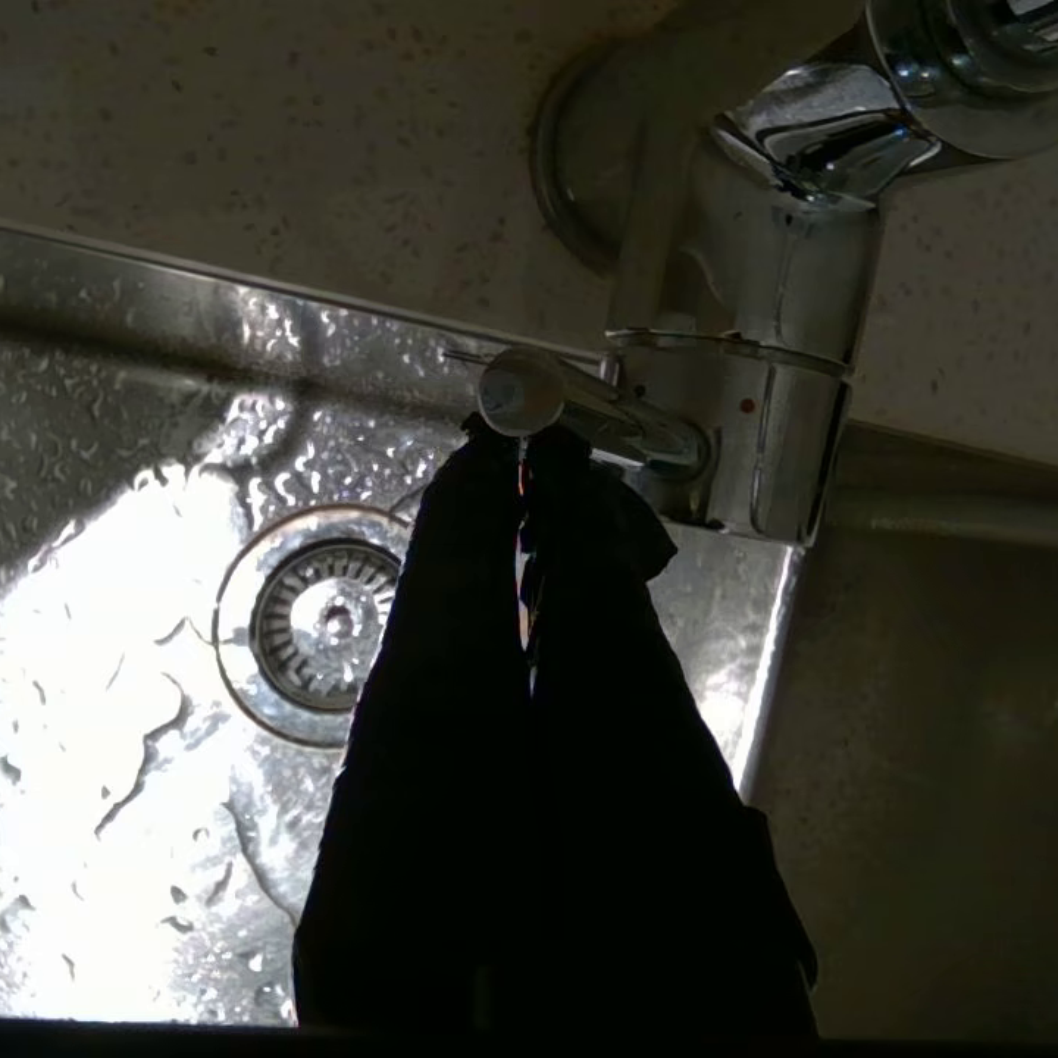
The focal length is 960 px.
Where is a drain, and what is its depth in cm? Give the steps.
Location: (304, 604)
Edge pixels: (267, 726), (333, 505)
Size in pixels = sqrt((333 - 267)**2 + (726 - 505)**2) = 231 px
Real size ~ 10.6 cm
Distance = focal length * real size / size in pixels = 960 * 10.6 / 231 = 44.1 cm
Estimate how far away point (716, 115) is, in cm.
15.7
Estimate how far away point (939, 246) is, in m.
0.25
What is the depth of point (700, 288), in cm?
16.2
